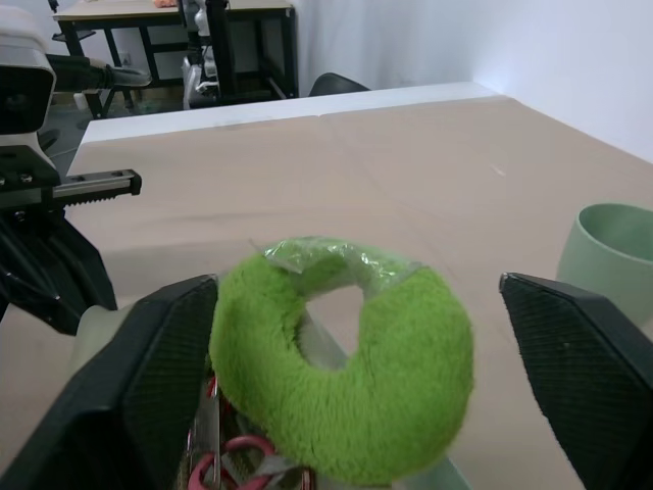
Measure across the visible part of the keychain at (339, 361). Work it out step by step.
Physical span ≈ 5.4 cm
Edges: (314, 469), (367, 247)
Span in the image = sqrt((367 - 314)^2 + (469 - 247)^2) = 228 px
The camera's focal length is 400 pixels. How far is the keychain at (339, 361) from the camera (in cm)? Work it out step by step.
Distance = focal length * physical span / span in the image = 400 * 5.4 / 228 = 9.5 cm
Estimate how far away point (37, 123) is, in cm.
17.4
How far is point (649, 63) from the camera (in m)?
0.543
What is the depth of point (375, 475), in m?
0.088
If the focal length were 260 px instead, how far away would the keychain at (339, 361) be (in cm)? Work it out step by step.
Distance = focal length * physical span / span in the image = 260 * 5.4 / 228 = 6.2 cm
